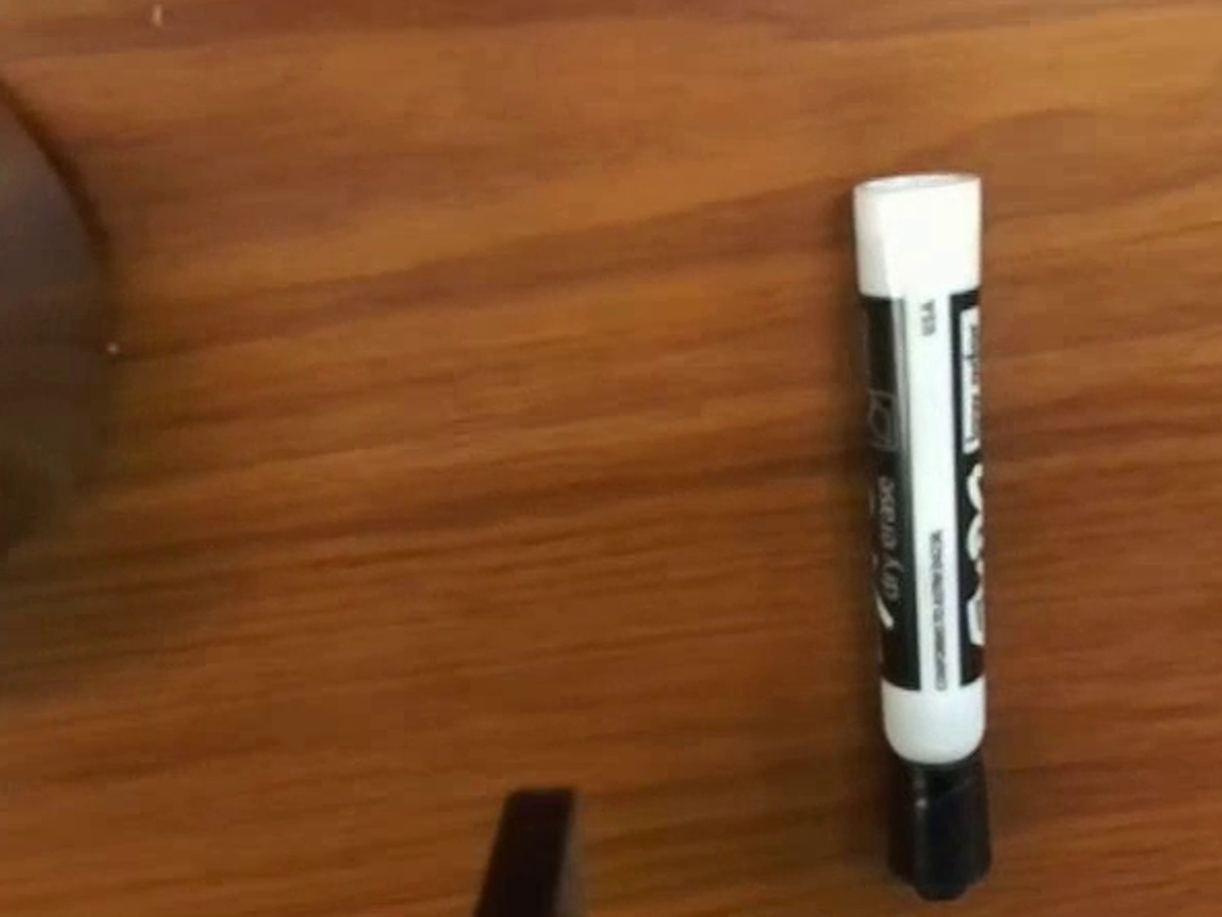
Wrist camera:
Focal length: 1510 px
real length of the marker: 125 millimeters
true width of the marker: 19 millimeters
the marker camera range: 246 millimeters
